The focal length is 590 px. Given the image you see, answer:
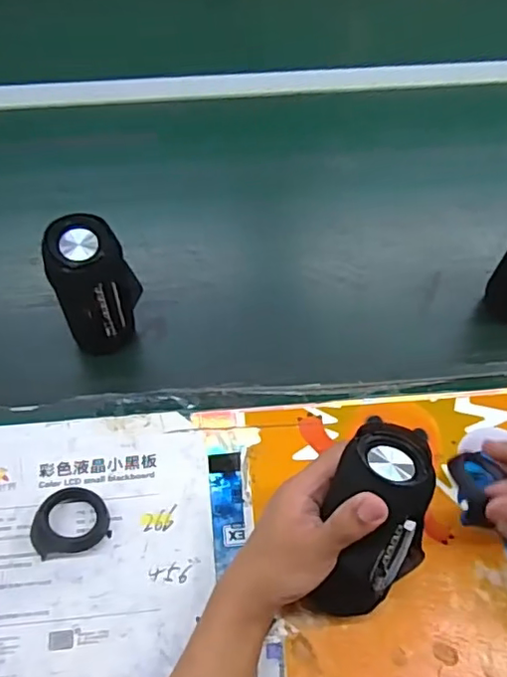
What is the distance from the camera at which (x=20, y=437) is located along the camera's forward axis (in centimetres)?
54.8

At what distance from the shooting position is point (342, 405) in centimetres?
57.5

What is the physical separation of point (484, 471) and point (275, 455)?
18.4cm

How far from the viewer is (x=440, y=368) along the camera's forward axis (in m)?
0.687

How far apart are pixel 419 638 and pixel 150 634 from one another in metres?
0.216

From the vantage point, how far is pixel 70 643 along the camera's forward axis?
1.440 ft

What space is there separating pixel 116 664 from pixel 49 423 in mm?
234

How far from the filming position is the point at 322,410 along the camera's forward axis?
57.0 cm

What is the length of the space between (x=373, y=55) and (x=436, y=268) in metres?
1.162

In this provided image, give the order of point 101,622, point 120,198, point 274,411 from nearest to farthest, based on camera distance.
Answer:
point 101,622 < point 274,411 < point 120,198

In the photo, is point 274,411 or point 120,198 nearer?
point 274,411

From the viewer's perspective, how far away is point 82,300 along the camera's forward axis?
0.556 metres

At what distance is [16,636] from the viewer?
1.450 ft

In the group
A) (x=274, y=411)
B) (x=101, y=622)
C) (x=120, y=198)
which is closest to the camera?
(x=101, y=622)

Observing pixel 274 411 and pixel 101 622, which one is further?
pixel 274 411

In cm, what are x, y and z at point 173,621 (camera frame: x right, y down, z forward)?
(-6.6, 23.2, 45.0)

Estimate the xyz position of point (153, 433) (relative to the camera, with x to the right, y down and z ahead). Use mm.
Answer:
(-97, 94, 553)

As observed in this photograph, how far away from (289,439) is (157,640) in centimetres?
21.2

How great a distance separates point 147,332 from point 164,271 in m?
0.072

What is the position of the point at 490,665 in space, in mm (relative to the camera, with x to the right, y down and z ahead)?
(188, 260, 436)

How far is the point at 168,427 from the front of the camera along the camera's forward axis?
558 mm

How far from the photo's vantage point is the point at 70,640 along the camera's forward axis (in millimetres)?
440
